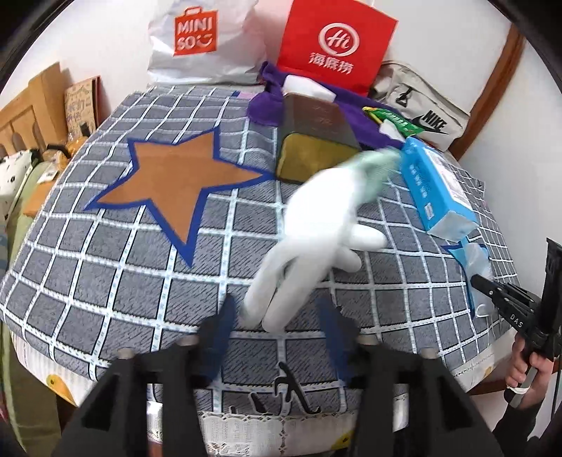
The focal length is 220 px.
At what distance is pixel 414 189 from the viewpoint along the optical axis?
26.7 centimetres

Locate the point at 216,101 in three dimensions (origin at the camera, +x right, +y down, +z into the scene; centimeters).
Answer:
(-10.3, -24.0, 29.6)

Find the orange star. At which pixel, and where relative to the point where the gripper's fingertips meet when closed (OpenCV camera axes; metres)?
[176,176], offset (-0.103, -0.104, 0.065)

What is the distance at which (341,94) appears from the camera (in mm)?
390

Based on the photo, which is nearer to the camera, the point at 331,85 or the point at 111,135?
the point at 111,135

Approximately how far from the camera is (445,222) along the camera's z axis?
0.706 ft

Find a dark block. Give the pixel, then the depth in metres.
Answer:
(317, 141), 0.180 metres

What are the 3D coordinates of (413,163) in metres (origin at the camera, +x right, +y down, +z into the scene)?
(0.209, -0.124, 0.265)

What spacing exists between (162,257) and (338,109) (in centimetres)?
26.3

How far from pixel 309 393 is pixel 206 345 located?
0.092 meters

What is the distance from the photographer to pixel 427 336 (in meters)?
0.165

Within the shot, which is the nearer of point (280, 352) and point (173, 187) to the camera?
point (280, 352)

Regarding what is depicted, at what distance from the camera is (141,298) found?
0.131 m

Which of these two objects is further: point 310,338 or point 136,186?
point 136,186

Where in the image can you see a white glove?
(317, 224)

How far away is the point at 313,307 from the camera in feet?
0.520

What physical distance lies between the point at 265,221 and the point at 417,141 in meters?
0.292

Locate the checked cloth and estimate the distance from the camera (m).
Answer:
(106,267), 0.132 m

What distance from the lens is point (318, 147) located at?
186mm

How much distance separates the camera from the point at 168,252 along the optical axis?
0.156 meters

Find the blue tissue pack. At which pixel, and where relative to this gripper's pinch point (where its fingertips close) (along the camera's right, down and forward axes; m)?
(435, 186), offset (0.208, -0.110, 0.090)

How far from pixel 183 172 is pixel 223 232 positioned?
0.289 feet
